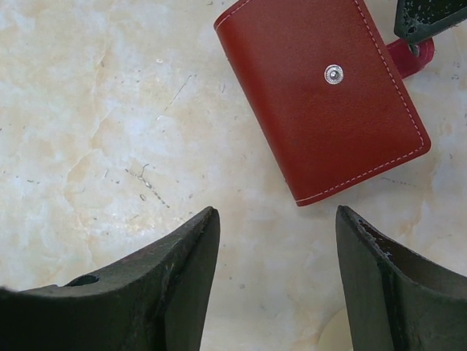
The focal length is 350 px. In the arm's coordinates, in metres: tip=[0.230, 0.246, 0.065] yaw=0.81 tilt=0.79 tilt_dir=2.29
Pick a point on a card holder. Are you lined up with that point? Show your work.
Card holder: at (313, 63)
Spot straight below the gripper: (270, 194)
Gap right in the picture ≈ 0.017 m
Gap up in the picture ≈ 0.067 m
Picture right, in the arm's axes = (cos(yaw), sin(yaw)) = (cos(0.81), sin(0.81)) = (0.689, 0.724)
Picture up, in the arm's axes = (-sin(yaw), cos(yaw)) = (-0.724, 0.689)
Move = gap right × picture right + gap up × picture up = 0.017 × (0.689, 0.724) + 0.067 × (-0.724, 0.689) = (-0.037, 0.058) m
Target = tip + move = (0.230, 0.246) + (-0.037, 0.058) = (0.193, 0.304) m
Length of the move = √((-0.037)² + 0.058²) = 0.069 m
Lined up (within 0.02 m)? 0.069 ≥ 0.02, so no
